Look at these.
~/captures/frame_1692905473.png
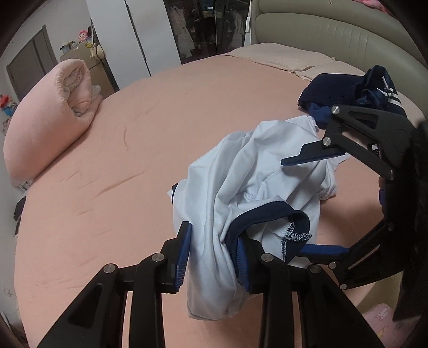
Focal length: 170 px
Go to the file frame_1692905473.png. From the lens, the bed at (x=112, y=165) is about 39.6cm away.
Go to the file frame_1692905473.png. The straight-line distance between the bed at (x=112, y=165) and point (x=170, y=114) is 24.3cm.
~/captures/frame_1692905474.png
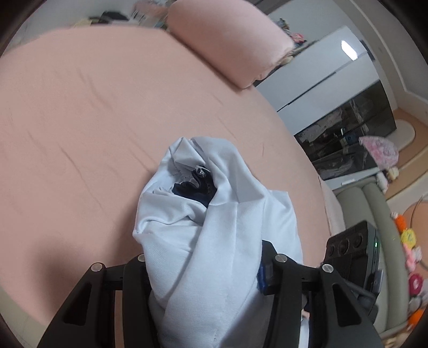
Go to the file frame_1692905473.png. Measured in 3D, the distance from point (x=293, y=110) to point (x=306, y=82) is 30.3cm.
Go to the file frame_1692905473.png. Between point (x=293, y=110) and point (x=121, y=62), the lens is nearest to point (x=293, y=110).
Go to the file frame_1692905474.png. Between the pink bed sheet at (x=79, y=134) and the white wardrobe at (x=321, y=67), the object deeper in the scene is the white wardrobe.
